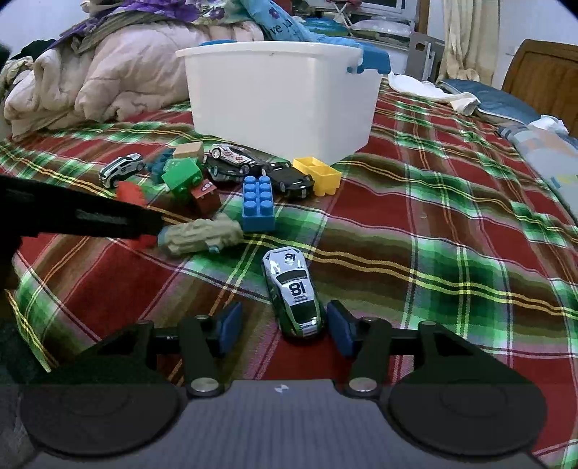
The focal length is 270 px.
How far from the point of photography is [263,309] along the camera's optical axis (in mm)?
163

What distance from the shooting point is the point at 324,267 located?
0.593 feet

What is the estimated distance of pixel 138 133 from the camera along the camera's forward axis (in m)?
0.394

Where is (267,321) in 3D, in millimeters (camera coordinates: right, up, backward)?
(-11, -48, -157)

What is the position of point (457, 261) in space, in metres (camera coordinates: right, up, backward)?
(0.135, -0.015, -0.181)

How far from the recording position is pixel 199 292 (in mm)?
173

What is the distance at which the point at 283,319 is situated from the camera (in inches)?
5.59

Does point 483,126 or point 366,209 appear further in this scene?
point 483,126

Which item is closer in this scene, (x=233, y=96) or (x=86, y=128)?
(x=233, y=96)

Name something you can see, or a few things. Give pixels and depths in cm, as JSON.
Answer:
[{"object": "tan toy tank", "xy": [200, 234], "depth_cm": 18.9}, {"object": "plaid cover", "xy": [434, 224], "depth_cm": 22.2}, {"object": "pink quilt", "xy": [109, 73], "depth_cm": 40.0}]

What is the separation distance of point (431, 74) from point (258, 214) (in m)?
2.162

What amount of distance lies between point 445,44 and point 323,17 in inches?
49.64

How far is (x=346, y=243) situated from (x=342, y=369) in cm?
9.3

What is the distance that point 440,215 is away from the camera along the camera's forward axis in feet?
0.780

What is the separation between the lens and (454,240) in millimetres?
202

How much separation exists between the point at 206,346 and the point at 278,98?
25.1cm

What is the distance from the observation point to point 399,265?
179 mm

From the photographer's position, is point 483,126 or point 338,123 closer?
point 338,123
